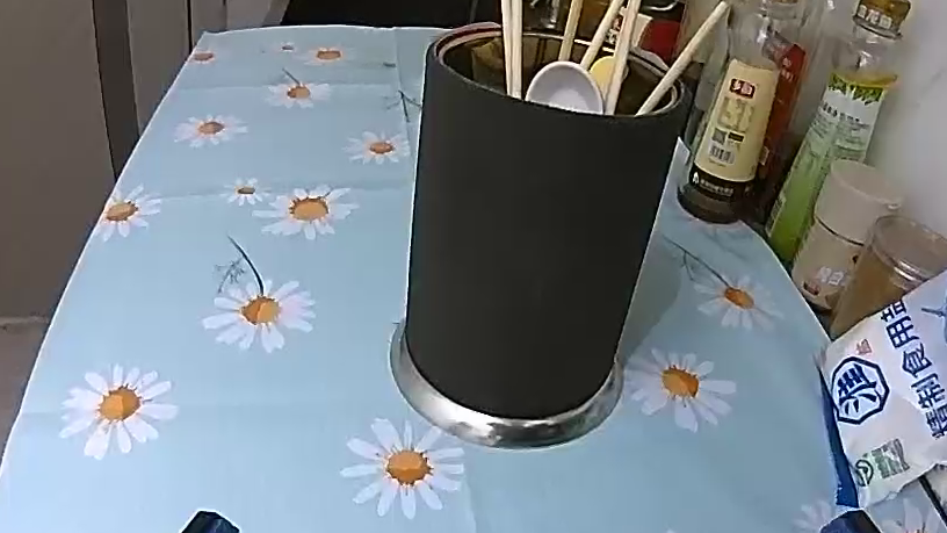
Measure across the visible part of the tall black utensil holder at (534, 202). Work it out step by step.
Physical size ≈ 9.8 cm
Edge pixels: (413, 222), (641, 263)
Size in pixels = √((641 − 413)² + (263 − 222)²) = 232 px
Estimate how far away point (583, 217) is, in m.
0.267
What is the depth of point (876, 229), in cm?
39.2
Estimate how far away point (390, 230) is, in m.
0.456
